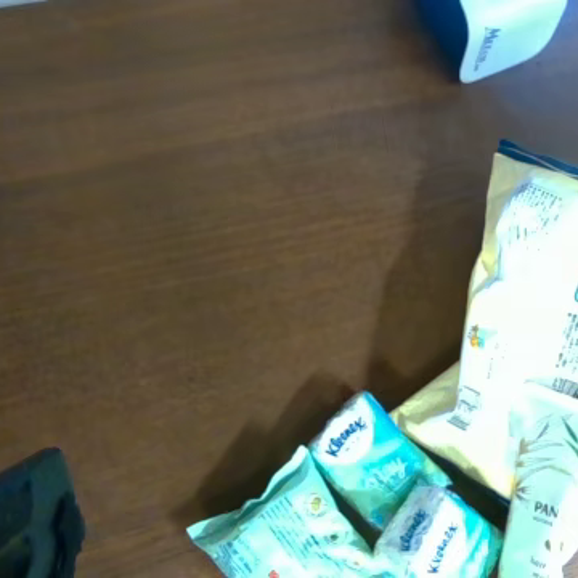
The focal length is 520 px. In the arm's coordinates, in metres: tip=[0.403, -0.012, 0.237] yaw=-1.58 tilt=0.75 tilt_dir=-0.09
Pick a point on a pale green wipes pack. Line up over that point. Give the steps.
Pale green wipes pack: at (286, 537)
Spot straight below the gripper: (301, 456)
Error right in the image ≈ -0.007 m
Error up in the image ≈ -0.043 m
Image right, in the arm's axes = (cos(yaw), sin(yaw)) = (cos(-1.58), sin(-1.58)) = (-0.009, -1.000)
Image up, in the arm's axes = (-sin(yaw), cos(yaw)) = (1.000, -0.009)
Move = error right × image right + error up × image up = -0.007 × (-0.009, -1.000) + (-0.043) × (1.000, -0.009) = (-0.043, 0.007) m
Target = tip + move = (0.403, -0.012) + (-0.043, 0.007) = (0.360, -0.005) m
Length of the move = √((-0.043)² + 0.007²) = 0.044 m
Lined up before moving (within 0.02 m)? 0.044 ≥ 0.02, so no
